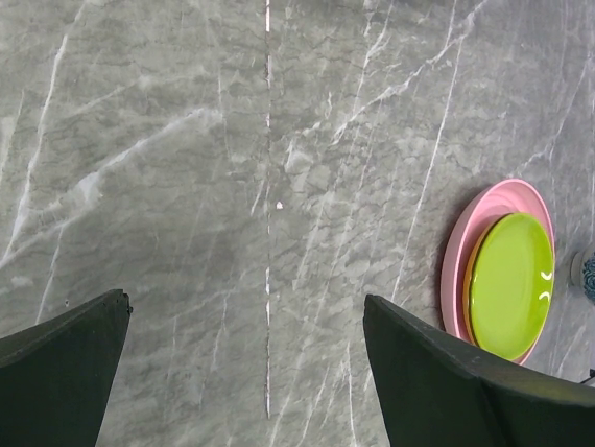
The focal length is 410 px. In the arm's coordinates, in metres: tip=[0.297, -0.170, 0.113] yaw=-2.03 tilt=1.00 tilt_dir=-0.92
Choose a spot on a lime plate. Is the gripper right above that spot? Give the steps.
Lime plate: pixel (512, 274)
Going straight down, the gripper lands at: (151, 279)
Offset right in the picture ≈ 0.377 m
Offset up in the picture ≈ -0.007 m
Picture right, in the arm's axes = (cos(yaw), sin(yaw)) = (cos(-2.03), sin(-2.03)) = (-0.443, -0.896)
Picture up, in the arm's axes = (-sin(yaw), cos(yaw)) = (0.896, -0.443)
Move = offset right · picture right + offset up · picture up = 0.377 · (-0.443, -0.896) + (-0.007) · (0.896, -0.443) = (-0.173, -0.335) m
Target = tip + move = (0.297, -0.170) + (-0.173, -0.335) = (0.124, -0.505) m
Distance to move = √((-0.173)² + (-0.335)²) = 0.377 m
Lined up (within 0.02 m)? 0.377 ≥ 0.02, so no
